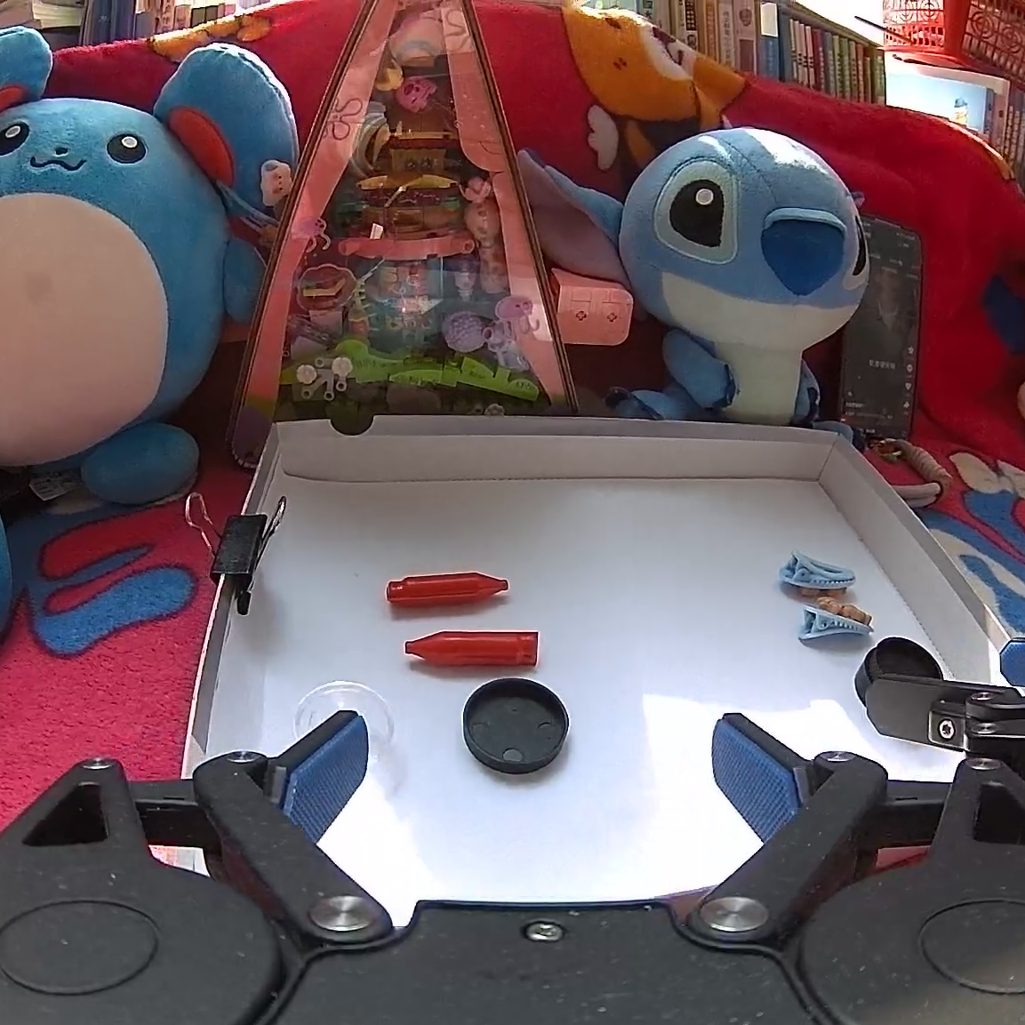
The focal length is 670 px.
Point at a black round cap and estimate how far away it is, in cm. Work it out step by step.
Pixel: (515, 725)
Edge pixels: (462, 726), (568, 726)
Apparent size = 568 - 462 = 106 px
Real size: about 3.5 cm
Depth = focal length * real size / apparent size = 670 * 3.5 / 106 = 22.1 cm
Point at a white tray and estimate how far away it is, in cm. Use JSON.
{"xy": [637, 516], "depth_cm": 31.2}
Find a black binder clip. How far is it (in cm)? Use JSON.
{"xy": [242, 545], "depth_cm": 21.4}
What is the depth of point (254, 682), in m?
0.207
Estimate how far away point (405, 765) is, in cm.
19.7
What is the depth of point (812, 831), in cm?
7.6
